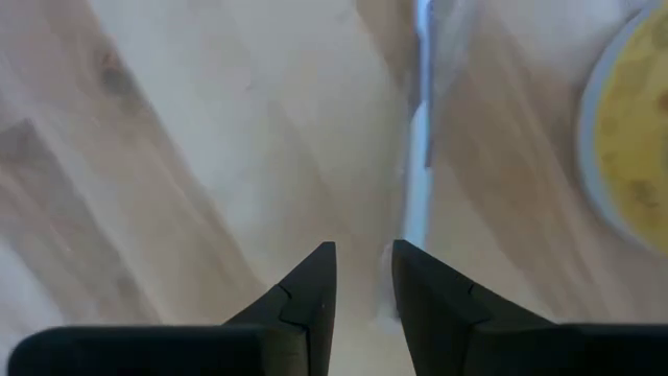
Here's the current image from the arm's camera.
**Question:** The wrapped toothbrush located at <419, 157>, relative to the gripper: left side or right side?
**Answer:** For the wrapped toothbrush located at <419, 157>, it's right.

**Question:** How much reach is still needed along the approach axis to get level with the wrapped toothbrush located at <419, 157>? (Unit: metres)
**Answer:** Roughly 0.033 metres ahead of the tips.

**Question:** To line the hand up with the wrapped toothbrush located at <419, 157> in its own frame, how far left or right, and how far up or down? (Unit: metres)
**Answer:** Shift 0.022 metres right and 0.023 metres up.

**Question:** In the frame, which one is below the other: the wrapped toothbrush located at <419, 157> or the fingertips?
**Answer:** In the frame, the fingertips are below the wrapped toothbrush located at <419, 157>.

